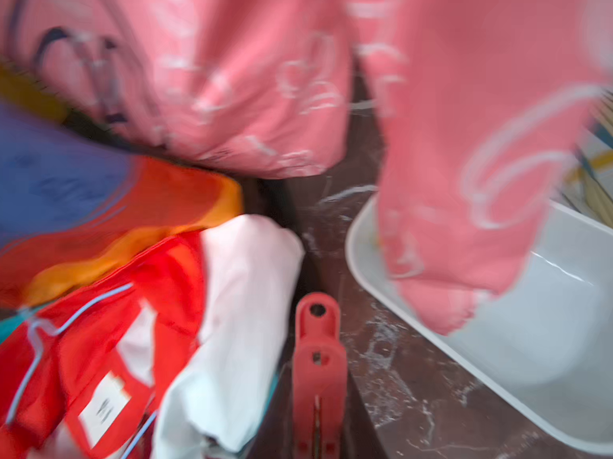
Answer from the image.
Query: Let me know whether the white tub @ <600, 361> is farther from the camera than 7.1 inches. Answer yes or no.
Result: Yes
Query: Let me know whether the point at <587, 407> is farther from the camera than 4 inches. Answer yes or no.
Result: Yes
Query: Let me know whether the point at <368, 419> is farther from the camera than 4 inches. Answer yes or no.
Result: No
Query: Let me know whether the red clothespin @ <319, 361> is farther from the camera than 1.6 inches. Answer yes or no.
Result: Yes
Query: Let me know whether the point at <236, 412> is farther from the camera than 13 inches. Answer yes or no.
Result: No
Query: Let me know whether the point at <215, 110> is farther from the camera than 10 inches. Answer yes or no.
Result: No
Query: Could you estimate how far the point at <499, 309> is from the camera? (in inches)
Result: 10.6 inches
